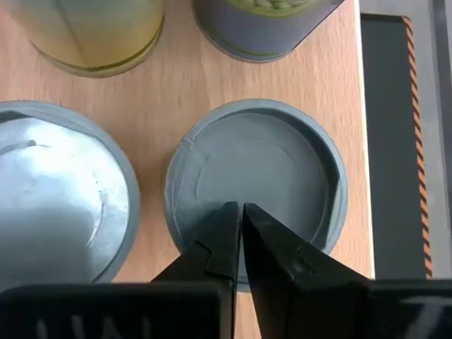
Which way, rightward or leftward in the camera's view, must the near-row can @ (21, 212) be slid to knock into the far-row can @ (267, 26)?
A. leftward
B. rightward
B.
Which direction should the near-row can @ (21, 212) be pushed, toward the camera or away from the camera, so it ends up the same distance from the lens as the far-row can @ (267, 26)?
A. toward the camera
B. away from the camera
B.
A graduated filter darkens the photo progressively toward its top edge. Which of the near-row can @ (21, 212) or the far-row can @ (267, 26) gets darkened more?
A. the near-row can
B. the far-row can
B.
Suppose the near-row can @ (21, 212) is pushed on its right side, camera view. Does it slide toward the far-row can @ (267, 26)?
A. no
B. yes
A.
